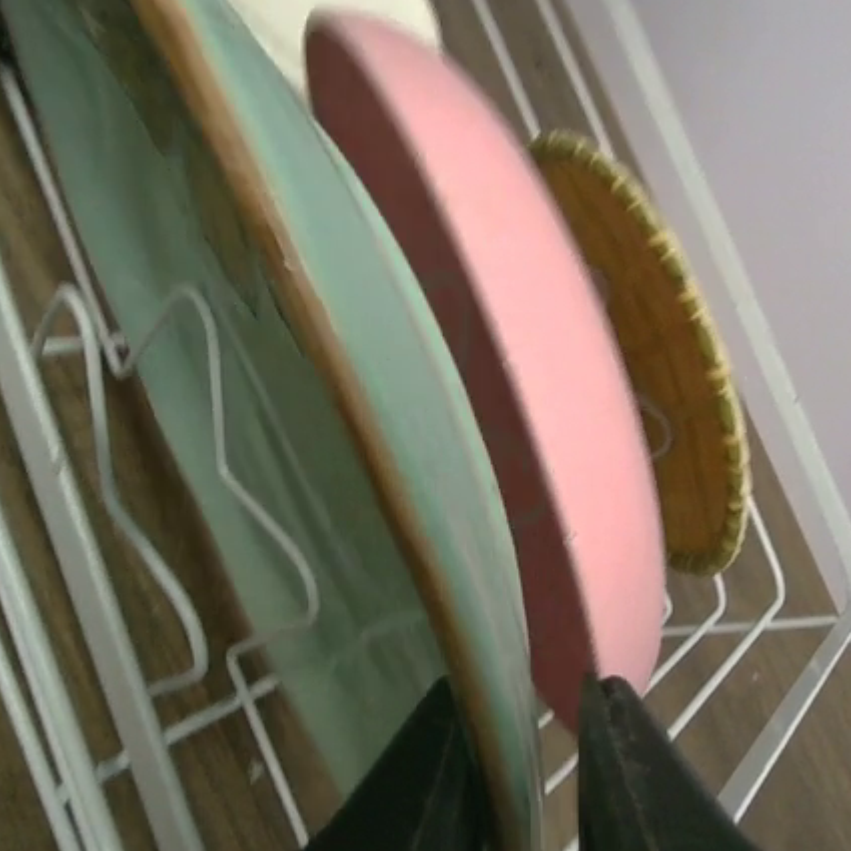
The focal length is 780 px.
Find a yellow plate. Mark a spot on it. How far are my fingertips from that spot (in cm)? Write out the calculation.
Where the fingertips would meet: at (531, 722), depth ≈ 9.5 cm
Yellow plate: at (663, 361), depth ≈ 23.9 cm
Ahead = object depth − fingertip depth = 23.9 − 9.5 = 14.4 cm
Right of the fingertips ≈ 4.3 cm
Down from the fingertips ≈ -5.9 cm
Total distance = √(ahead² + right² + down²) = √(14.4² + 4.3² + (-5.9)²) = 16.1 cm
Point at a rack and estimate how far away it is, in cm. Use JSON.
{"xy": [819, 543], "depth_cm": 61.1}
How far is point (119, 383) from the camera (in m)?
0.241
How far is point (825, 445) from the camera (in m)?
0.590
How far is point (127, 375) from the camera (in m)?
0.238
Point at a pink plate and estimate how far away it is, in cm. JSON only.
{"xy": [483, 301], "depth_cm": 12.3}
